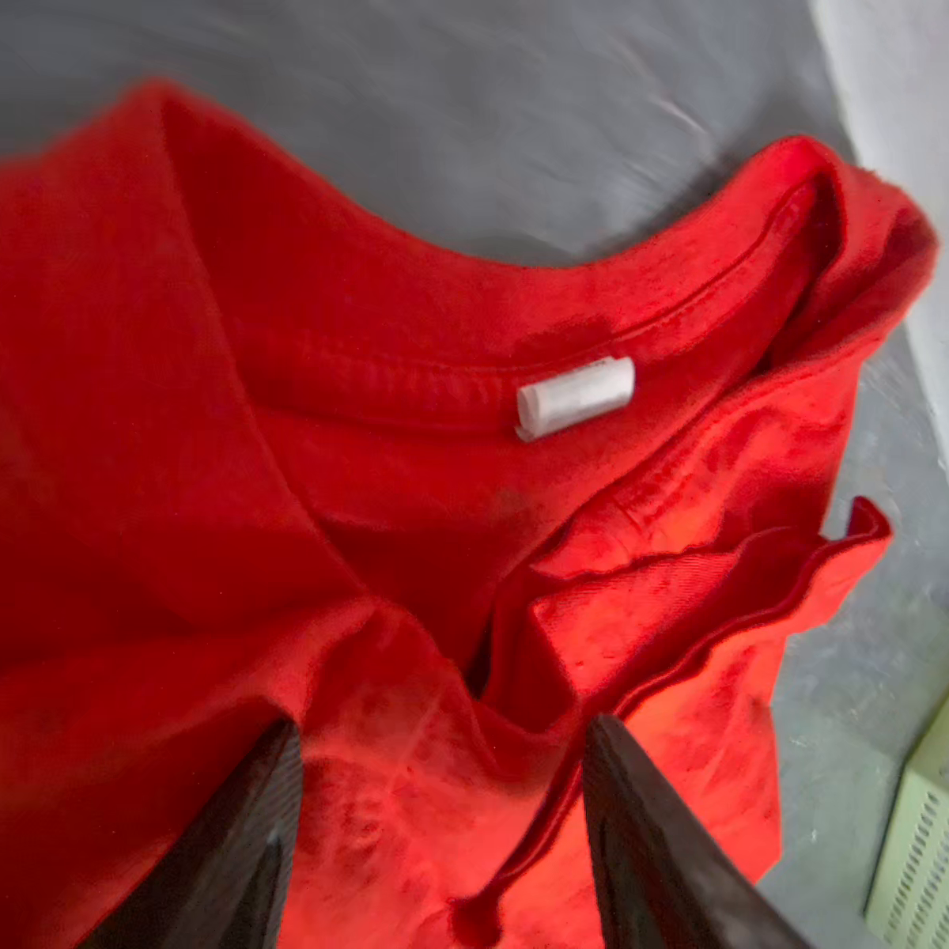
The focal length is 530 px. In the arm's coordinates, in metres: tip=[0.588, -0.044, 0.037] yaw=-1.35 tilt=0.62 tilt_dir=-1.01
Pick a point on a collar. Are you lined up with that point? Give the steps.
Collar: at (408, 374)
Going straight down, the gripper lands at: (386, 695)
Error right in the picture: about 0.005 m
Error up in the picture: about 0.061 m
Picture right, in the arm's axes = (cos(yaw), sin(yaw)) = (cos(-1.35), sin(-1.35)) = (0.219, -0.976)
Picture up, in the arm's axes = (-sin(yaw), cos(yaw)) = (0.976, 0.219)
Move = error right * picture right + error up * picture up = 0.005 * (0.219, -0.976) + 0.061 * (0.976, 0.219) = (0.061, 0.008) m
Target = tip + move = (0.588, -0.044) + (0.061, 0.008) = (0.649, -0.036) m
Distance to move = sqrt(0.061^2 + 0.008^2) = 0.062 m
Lined up (within 0.02 m)? 0.062 >= 0.02, so no
